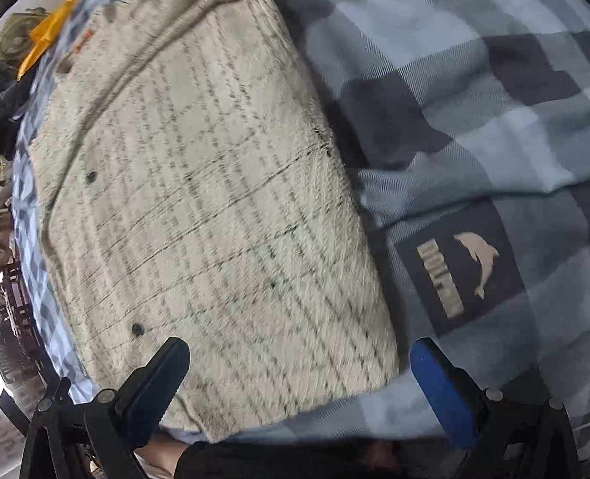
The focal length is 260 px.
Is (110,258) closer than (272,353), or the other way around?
(272,353)

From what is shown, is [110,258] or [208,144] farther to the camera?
[110,258]

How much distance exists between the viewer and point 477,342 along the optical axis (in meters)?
0.11

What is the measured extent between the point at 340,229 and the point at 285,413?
0.415 feet

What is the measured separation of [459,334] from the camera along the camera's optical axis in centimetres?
11.4

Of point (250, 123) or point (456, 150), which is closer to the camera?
point (456, 150)

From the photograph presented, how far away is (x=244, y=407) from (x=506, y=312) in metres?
0.18

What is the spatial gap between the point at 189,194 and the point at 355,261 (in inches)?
4.47

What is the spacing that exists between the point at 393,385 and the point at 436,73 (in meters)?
0.18

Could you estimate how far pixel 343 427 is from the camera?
0.14 meters

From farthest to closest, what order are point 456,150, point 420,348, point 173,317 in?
point 173,317, point 456,150, point 420,348

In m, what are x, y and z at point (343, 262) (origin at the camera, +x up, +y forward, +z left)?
(-0.011, 0.124, -0.023)

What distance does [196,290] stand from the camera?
0.17m

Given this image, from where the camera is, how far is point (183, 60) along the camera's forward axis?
0.15 metres

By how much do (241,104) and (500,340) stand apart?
204mm

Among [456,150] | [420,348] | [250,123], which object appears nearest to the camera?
[420,348]

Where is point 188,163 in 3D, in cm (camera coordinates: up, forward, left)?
(5.2, 16.0, 7.1)

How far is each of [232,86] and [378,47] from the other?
9.0 centimetres

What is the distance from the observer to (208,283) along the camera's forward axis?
163mm

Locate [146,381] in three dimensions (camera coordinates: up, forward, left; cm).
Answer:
(-4.3, 6.4, 4.8)

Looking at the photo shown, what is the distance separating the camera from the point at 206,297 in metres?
0.16

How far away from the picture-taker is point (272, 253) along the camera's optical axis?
5.62 inches

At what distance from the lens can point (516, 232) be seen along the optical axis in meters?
0.10
